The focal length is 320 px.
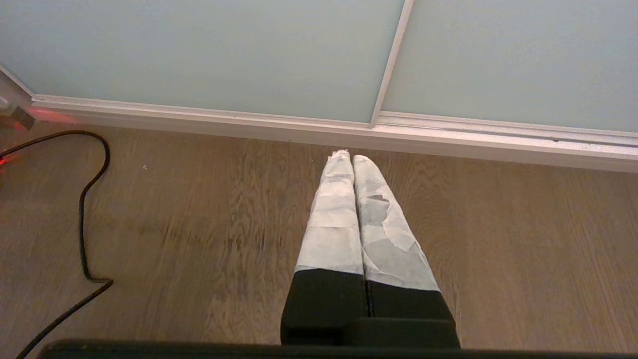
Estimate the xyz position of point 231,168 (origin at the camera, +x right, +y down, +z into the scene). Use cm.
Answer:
(-22.0, -3.3, 78.5)

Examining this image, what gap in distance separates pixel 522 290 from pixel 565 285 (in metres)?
0.103

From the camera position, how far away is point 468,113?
707mm

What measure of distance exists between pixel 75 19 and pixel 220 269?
0.535 metres

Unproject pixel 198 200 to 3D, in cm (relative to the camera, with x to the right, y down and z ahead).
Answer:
(-28.6, 4.4, 74.6)

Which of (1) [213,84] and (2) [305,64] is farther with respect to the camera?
(1) [213,84]

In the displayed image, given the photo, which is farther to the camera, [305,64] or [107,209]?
[107,209]

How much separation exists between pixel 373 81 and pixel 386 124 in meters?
0.148

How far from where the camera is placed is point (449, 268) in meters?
0.704

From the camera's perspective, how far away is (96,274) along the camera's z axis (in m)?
0.667

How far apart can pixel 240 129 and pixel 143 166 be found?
252 millimetres

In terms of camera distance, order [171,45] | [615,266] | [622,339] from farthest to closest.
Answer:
1. [615,266]
2. [622,339]
3. [171,45]

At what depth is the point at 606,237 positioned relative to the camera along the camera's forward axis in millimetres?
752

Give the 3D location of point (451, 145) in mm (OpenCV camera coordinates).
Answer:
(318, -89, 785)

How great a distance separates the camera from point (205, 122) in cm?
78.6

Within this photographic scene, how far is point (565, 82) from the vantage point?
1.997 ft

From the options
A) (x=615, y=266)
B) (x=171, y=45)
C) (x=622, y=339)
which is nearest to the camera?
(x=171, y=45)

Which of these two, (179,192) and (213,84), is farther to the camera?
(179,192)

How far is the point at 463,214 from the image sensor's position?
0.760 metres

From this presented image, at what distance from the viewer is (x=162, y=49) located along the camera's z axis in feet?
1.991

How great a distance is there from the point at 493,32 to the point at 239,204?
60.0 cm

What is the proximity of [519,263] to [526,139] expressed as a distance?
290 millimetres

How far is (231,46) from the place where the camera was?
23.18 inches
